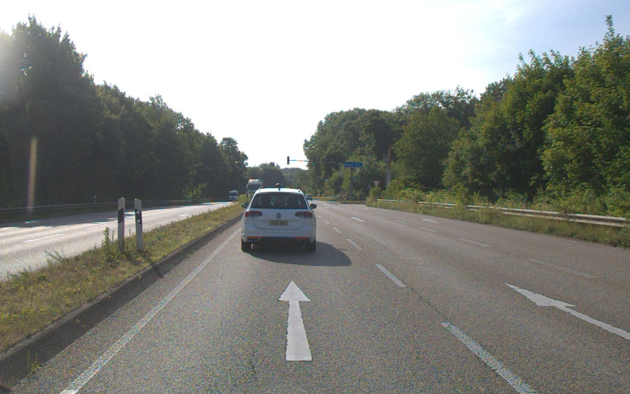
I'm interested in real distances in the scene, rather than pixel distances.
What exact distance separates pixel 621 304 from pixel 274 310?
4.82 metres

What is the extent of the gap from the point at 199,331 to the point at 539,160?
2879cm

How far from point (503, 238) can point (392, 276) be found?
10.3 metres

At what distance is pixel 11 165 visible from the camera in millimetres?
50724

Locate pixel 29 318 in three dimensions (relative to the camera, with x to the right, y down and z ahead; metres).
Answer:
(-2.91, 1.18, 6.44)

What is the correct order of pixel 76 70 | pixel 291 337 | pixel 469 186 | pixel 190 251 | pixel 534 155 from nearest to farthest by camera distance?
pixel 291 337
pixel 190 251
pixel 534 155
pixel 469 186
pixel 76 70

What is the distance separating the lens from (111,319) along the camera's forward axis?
7.33m

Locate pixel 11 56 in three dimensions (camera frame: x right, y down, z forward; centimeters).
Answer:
(-2224, -980, 4605)

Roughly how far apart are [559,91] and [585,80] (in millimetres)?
3283

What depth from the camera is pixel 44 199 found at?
47.7 metres

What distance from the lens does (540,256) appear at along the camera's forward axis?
48.9 feet

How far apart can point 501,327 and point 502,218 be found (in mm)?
21744

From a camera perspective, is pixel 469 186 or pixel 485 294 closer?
pixel 485 294

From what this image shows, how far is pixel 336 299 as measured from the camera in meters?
8.84

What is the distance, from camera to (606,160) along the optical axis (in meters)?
24.1

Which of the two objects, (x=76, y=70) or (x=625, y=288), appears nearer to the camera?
(x=625, y=288)

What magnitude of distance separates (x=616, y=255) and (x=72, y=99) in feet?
144

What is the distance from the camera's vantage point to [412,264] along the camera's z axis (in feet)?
42.7

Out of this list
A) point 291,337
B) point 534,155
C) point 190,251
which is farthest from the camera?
point 534,155

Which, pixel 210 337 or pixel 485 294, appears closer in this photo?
pixel 210 337

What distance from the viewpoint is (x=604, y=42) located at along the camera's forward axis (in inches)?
1152

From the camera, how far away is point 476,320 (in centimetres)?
753

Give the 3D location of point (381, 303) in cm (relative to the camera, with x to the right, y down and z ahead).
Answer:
(89, 136, 859)
